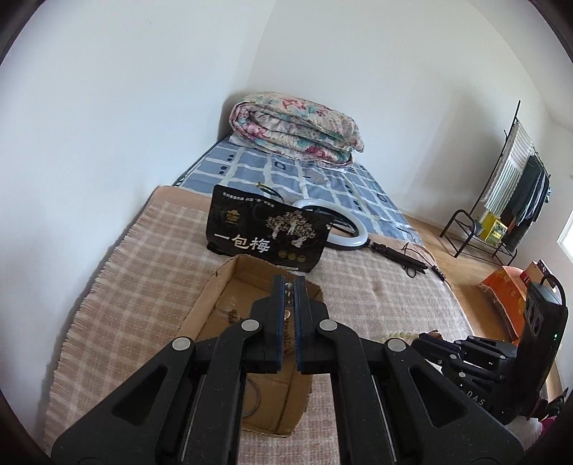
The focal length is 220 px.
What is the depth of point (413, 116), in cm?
142.6
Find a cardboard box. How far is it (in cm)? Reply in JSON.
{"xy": [277, 399], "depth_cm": 23.5}
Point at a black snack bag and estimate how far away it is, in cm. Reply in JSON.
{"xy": [287, 236], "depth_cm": 43.0}
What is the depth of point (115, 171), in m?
0.316
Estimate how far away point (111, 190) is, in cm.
31.5
